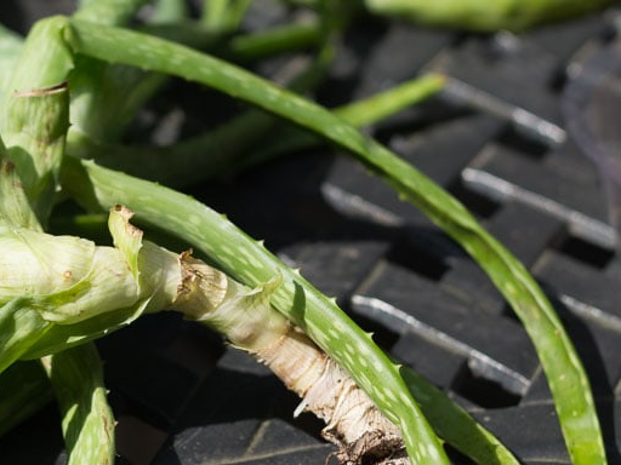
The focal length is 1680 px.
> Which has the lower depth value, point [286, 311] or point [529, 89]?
Point [286, 311] is nearer the lens.
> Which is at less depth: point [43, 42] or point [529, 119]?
It looks like point [43, 42] is nearer.
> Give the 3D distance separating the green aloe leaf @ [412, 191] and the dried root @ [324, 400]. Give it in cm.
Looks like 6.8 cm.
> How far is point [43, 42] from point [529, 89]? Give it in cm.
I get 20.5 cm.
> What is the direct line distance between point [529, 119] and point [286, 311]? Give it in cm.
Around 18.4 cm.
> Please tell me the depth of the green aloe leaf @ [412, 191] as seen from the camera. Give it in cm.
44.7 cm from the camera.
